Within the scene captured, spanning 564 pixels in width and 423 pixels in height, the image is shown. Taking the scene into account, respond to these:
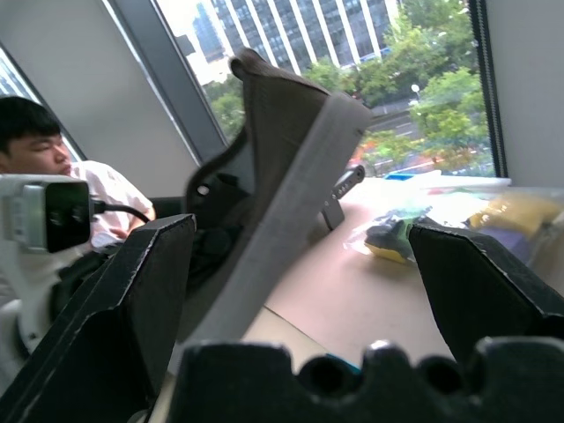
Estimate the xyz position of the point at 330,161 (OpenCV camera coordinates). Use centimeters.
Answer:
(2.4, -2.2, 16.2)

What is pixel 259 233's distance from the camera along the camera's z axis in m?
0.167

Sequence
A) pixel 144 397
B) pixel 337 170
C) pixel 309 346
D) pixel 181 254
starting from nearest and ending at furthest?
1. pixel 144 397
2. pixel 181 254
3. pixel 337 170
4. pixel 309 346

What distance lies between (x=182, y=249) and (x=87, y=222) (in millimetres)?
150

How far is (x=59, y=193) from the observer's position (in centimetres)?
19.3

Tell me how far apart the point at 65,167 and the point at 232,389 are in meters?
1.195

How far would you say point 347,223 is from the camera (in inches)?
28.14

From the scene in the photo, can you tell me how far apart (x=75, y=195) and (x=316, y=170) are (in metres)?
0.144

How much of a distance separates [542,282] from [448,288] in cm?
2.1

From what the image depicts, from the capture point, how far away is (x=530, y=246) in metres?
0.410

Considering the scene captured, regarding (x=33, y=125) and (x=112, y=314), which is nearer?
(x=112, y=314)

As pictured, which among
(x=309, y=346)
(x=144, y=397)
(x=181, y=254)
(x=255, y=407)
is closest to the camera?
(x=255, y=407)

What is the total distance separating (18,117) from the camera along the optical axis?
937 mm

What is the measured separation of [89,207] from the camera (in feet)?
0.704

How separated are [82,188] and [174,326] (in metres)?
0.165

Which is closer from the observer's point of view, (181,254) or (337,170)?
(181,254)

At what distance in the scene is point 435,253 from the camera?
0.289 ft

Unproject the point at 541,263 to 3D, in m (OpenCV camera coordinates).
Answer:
(0.328, 0.066, 0.434)

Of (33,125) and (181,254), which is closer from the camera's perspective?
(181,254)

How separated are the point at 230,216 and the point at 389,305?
36.0cm

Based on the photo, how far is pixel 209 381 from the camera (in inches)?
1.77

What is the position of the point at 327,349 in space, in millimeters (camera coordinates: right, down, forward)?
(64, 183, 459)

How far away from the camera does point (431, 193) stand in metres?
0.603
